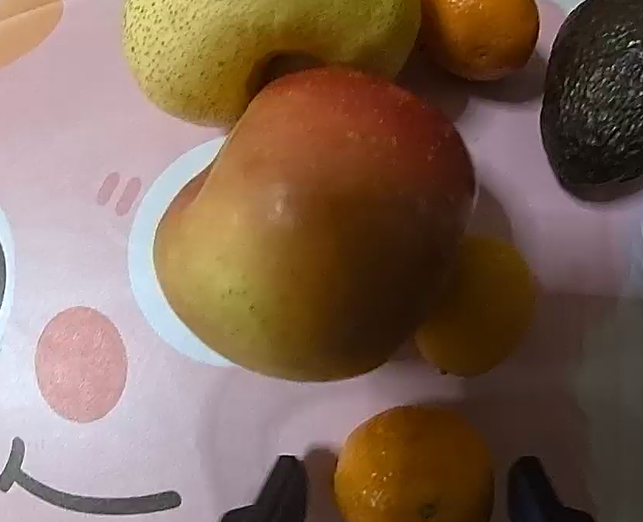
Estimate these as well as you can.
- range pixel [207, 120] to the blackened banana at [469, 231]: not in this picture
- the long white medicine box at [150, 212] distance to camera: long white medicine box not found
